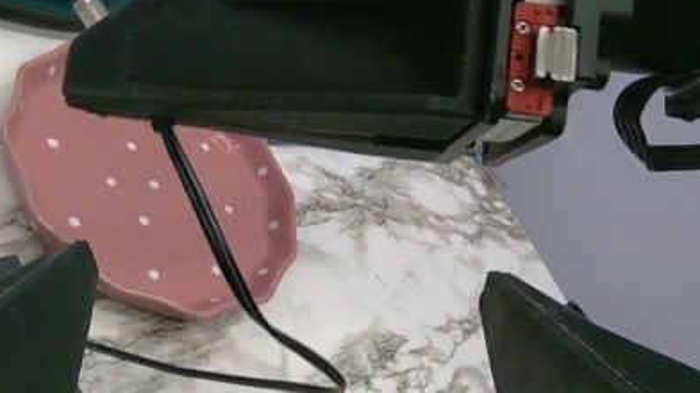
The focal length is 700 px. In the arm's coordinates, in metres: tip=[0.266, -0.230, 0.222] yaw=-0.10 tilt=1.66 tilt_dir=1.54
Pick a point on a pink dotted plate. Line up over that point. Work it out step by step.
Pink dotted plate: at (93, 177)
Spot straight below the gripper: (285, 293)
Error right in the picture ~ -0.004 m
Error up in the picture ~ 0.203 m
Picture right, in the arm's axes = (cos(yaw), sin(yaw)) = (cos(-0.10), sin(-0.10)) = (0.995, -0.100)
Picture up, in the arm's axes = (-sin(yaw), cos(yaw)) = (0.100, 0.995)
Move = error right * picture right + error up * picture up = -0.004 * (0.995, -0.100) + 0.203 * (0.100, 0.995) = (0.016, 0.202) m
New position = tip + move = (0.266, -0.230) + (0.016, 0.202) = (0.282, -0.028) m
Length of the move = sqrt(0.016**2 + 0.202**2) = 0.203 m
Lined up to begin with (within 0.02 m)? 0.203 >= 0.02, so no
